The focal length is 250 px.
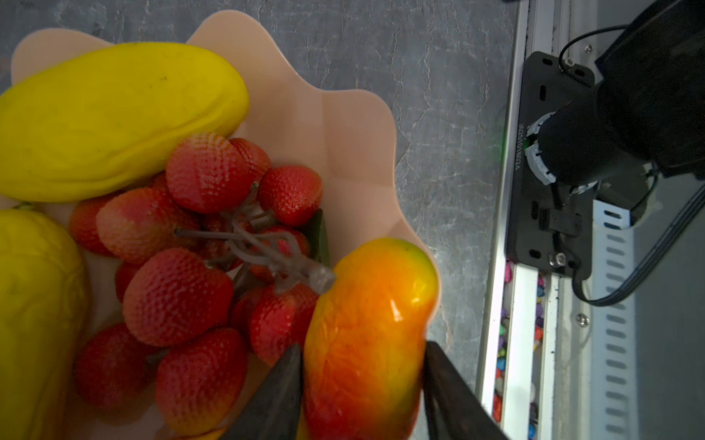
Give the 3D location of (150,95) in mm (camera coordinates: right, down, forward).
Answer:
(-92, -53, 115)

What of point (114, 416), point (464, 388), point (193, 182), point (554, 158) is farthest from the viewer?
point (554, 158)

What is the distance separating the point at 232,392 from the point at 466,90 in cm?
27.2

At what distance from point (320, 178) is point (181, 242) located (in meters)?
0.081

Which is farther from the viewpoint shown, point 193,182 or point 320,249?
point 320,249

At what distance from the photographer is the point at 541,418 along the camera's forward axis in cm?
18.5

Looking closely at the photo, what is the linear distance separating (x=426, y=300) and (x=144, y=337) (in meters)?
0.111

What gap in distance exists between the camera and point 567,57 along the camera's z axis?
25.0cm

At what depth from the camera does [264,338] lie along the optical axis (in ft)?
0.342

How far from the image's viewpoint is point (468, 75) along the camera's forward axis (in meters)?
0.234

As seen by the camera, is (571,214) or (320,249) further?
(571,214)

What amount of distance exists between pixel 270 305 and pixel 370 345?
0.051 meters

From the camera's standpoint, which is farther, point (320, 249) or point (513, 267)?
point (513, 267)

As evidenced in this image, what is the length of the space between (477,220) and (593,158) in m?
0.084

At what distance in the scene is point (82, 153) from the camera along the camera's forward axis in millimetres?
111

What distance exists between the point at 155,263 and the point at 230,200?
38 mm

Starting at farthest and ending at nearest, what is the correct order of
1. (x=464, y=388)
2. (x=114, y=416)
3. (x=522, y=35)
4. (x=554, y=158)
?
1. (x=522, y=35)
2. (x=554, y=158)
3. (x=114, y=416)
4. (x=464, y=388)

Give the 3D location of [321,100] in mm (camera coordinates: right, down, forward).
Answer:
(-19, -70, 156)

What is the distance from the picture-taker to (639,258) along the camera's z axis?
0.717 feet

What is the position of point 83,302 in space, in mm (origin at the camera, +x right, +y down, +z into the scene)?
(-130, 37, 123)

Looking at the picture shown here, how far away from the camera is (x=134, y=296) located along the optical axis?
0.101 meters

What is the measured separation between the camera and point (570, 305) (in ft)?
0.664

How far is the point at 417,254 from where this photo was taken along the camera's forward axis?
87mm
